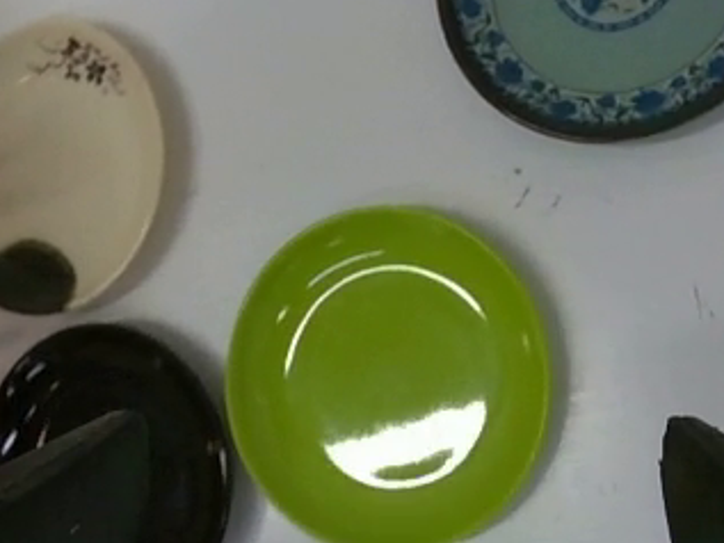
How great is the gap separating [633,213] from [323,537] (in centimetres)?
19.4

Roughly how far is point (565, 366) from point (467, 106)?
0.122 meters

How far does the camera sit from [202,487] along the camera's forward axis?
0.421m

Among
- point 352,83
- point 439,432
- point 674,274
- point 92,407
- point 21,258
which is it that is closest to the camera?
point 674,274

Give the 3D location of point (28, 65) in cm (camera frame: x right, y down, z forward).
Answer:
(-17.6, -10.9, 49.7)

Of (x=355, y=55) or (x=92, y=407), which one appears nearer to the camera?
(x=355, y=55)

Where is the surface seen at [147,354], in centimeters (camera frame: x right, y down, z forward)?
(-10.2, 4.0, 43.7)

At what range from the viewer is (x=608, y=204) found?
0.367 meters

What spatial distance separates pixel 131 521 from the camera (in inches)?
5.69

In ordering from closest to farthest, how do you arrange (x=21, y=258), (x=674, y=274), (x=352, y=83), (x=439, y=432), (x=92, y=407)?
(x=674, y=274) < (x=439, y=432) < (x=352, y=83) < (x=92, y=407) < (x=21, y=258)

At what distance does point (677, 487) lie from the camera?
133mm

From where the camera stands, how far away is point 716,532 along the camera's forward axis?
114mm

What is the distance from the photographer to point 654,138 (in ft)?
1.185

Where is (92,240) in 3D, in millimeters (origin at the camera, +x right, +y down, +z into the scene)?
(-137, -15, 474)

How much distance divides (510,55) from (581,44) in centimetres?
3.0

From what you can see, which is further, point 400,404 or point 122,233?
point 122,233

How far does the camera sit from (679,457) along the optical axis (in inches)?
5.27

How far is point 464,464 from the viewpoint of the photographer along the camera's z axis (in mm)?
375

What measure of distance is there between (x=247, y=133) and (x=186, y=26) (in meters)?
0.068

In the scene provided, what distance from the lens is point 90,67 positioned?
1.572 feet

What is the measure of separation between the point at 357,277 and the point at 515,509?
123 millimetres

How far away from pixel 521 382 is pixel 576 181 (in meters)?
0.087
